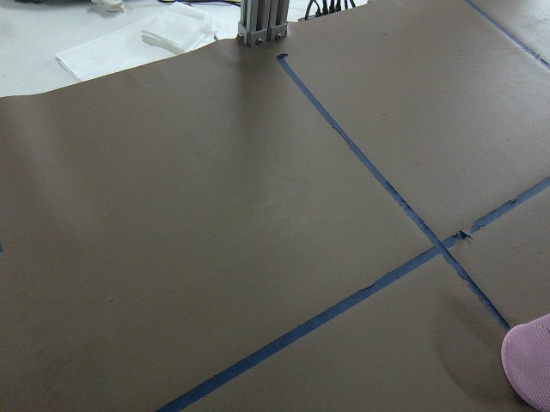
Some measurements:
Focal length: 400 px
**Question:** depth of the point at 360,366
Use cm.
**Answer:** approx. 36.4 centimetres

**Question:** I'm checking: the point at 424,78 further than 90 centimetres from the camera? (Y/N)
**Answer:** N

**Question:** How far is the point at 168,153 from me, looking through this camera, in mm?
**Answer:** approx. 465 millimetres

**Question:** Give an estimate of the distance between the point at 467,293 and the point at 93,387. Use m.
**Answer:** approx. 0.364 metres

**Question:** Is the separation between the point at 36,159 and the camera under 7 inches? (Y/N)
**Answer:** N

